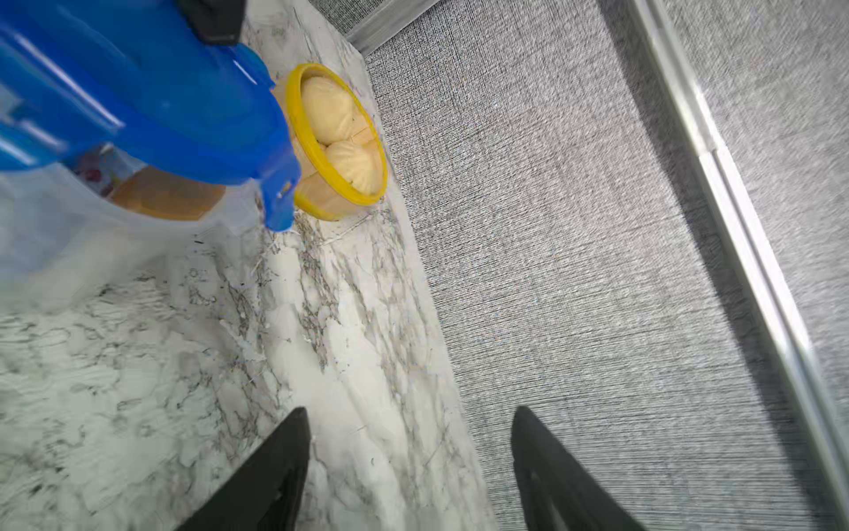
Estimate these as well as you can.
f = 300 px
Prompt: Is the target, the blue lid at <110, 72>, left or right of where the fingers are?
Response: left

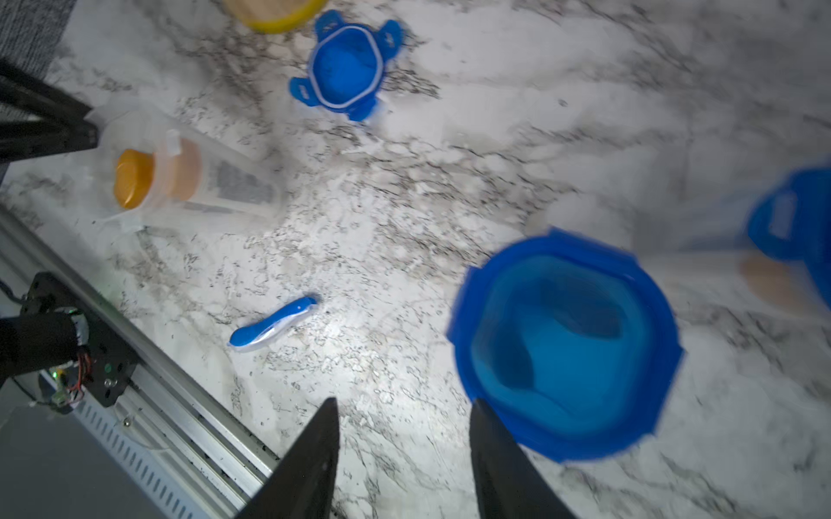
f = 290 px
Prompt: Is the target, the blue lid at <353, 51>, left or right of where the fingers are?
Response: left

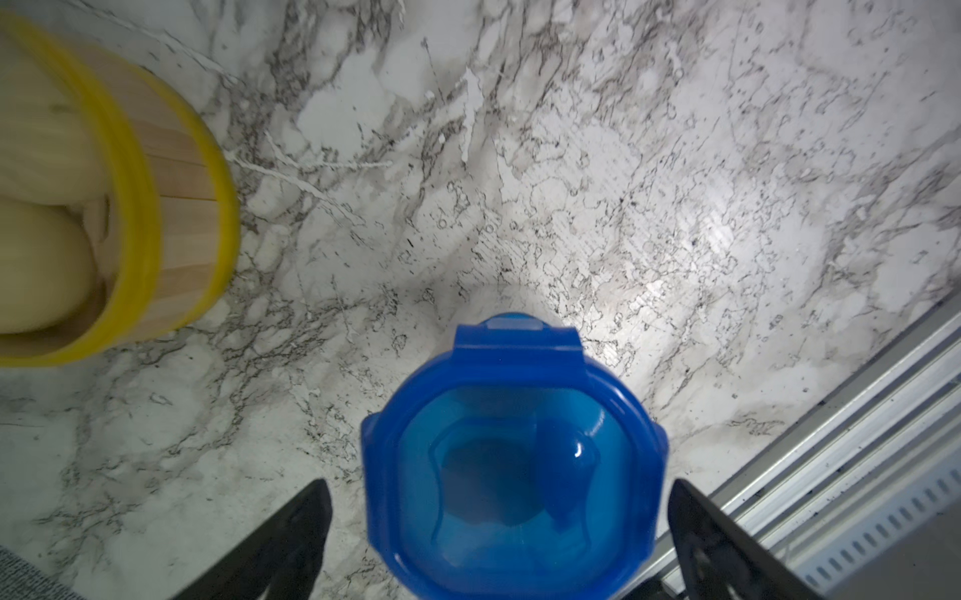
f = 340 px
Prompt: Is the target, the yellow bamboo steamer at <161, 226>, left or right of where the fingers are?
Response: left

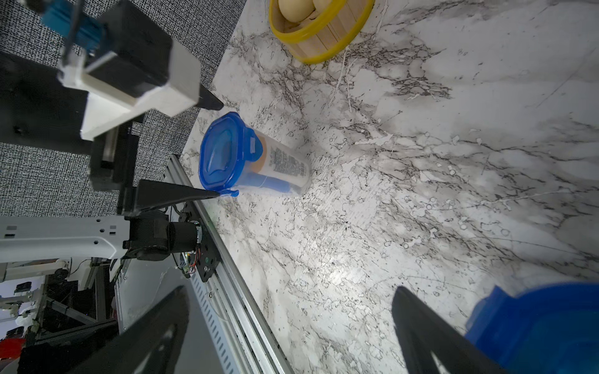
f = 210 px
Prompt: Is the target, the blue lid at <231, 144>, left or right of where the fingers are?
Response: left

